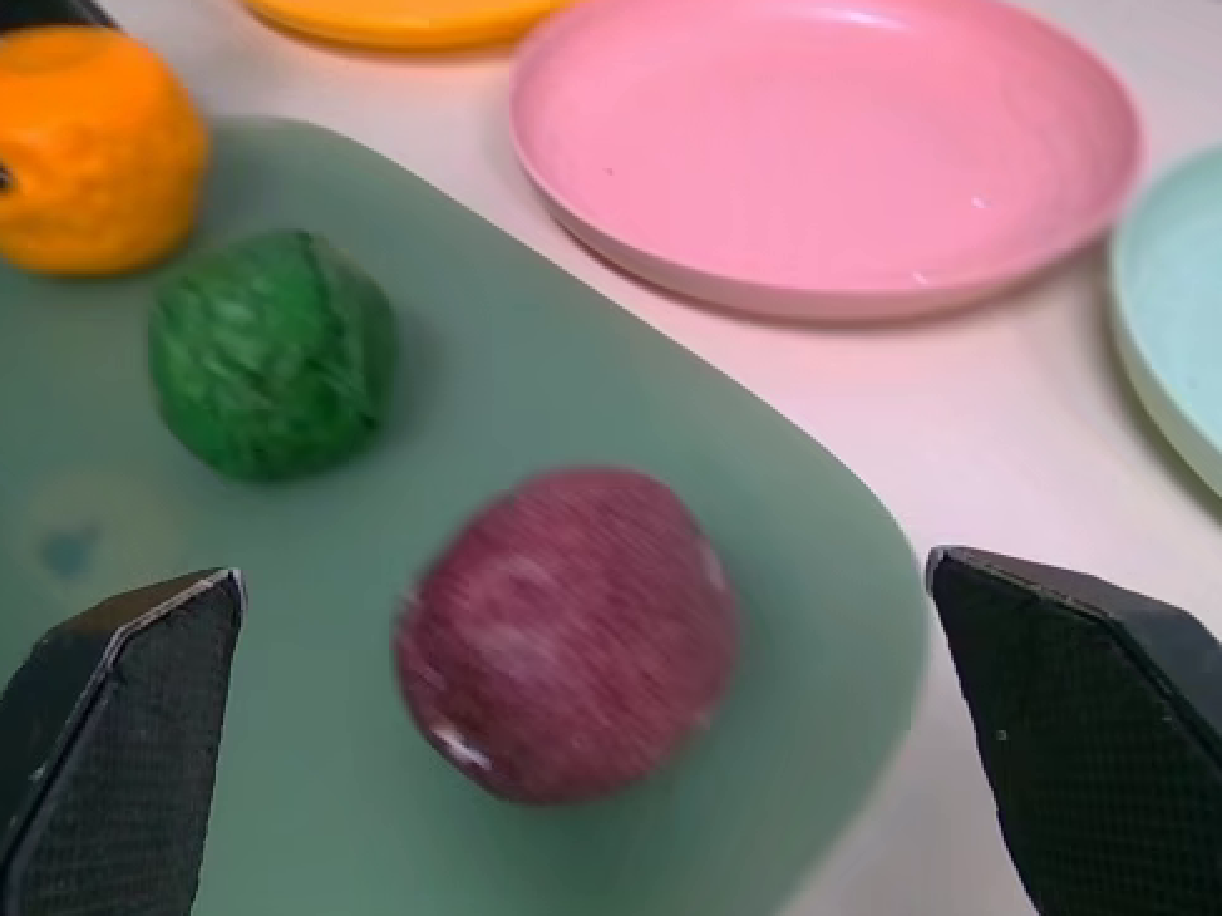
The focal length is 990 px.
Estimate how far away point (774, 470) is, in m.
0.247
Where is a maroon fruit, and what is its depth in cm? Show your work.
Location: (568, 636)
Opposite edges: (443, 752), (695, 526)
Apparent size = √((695 − 443)² + (752 − 526)²) = 338 px
Physical size ≈ 6.0 cm
Depth = focal length × physical size ÷ apparent size = 990 × 6.0 ÷ 338 = 17.6 cm
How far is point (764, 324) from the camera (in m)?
0.284
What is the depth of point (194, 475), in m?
0.253
